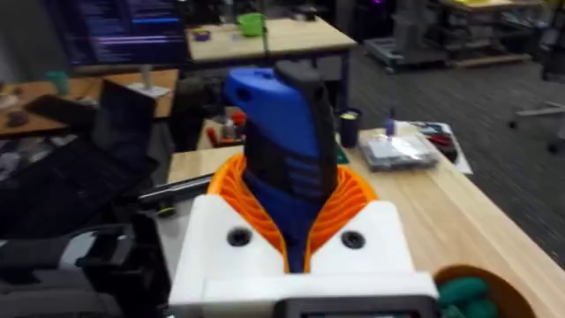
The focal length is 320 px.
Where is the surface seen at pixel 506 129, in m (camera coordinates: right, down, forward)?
(1.966, -0.223, 2.881)

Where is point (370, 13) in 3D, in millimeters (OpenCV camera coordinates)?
(1221, -2048, 4694)

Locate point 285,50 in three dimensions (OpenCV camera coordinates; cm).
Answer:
(-0.5, -69.9, 217.8)

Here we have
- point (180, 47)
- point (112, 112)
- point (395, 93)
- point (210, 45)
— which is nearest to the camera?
point (112, 112)

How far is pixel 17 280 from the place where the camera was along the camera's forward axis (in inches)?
16.36

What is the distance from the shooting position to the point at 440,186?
2.674ft

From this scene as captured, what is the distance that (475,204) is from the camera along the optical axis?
2.484 feet

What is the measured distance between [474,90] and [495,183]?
1.73 meters

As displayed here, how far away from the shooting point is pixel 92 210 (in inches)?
30.39

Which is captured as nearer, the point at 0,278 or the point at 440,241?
the point at 0,278

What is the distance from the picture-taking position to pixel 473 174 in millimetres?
2365

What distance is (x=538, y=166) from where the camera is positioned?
242.1 cm

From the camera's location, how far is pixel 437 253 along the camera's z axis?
0.64 meters

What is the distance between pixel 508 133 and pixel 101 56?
311.0 cm

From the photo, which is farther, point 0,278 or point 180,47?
point 180,47

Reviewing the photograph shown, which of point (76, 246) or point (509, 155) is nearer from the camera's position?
point (76, 246)

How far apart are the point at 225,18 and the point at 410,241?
9.741ft

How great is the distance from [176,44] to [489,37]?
14.208 ft

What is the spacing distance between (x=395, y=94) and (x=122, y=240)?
355.0cm

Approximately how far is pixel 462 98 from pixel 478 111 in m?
0.31

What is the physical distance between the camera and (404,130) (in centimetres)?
103.8

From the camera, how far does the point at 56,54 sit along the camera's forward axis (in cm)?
257.3

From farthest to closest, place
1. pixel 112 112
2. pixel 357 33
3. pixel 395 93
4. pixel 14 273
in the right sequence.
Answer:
pixel 357 33 > pixel 395 93 > pixel 112 112 > pixel 14 273
